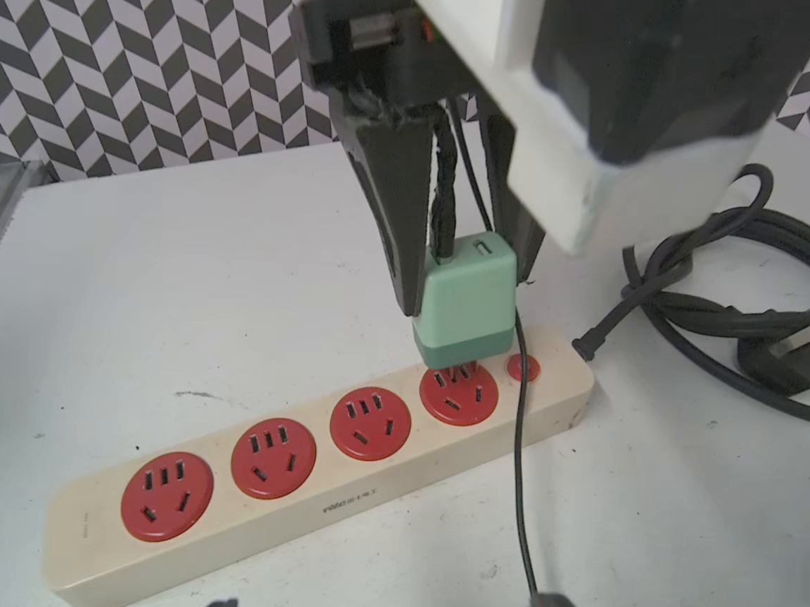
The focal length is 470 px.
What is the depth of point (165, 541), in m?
0.19
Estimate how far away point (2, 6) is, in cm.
38.2
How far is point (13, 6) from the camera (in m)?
0.38
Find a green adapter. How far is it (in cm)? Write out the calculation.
Location: (464, 321)
Edges: (464, 237), (464, 362)
Size in the image = 362 − 237 = 125 px
Actual size ≈ 5.0 cm
Depth = focal length × actual size ÷ size in the image = 470 × 5.0 ÷ 125 = 18.8 cm
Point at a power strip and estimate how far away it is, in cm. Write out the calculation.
Location: (177, 495)
Edges: (42, 565), (514, 379)
Size in the image = √((514 − 42)² + (565 − 379)²) = 507 px
Actual size ≈ 21.8 cm
Depth = focal length × actual size ÷ size in the image = 470 × 21.8 ÷ 507 = 20.2 cm
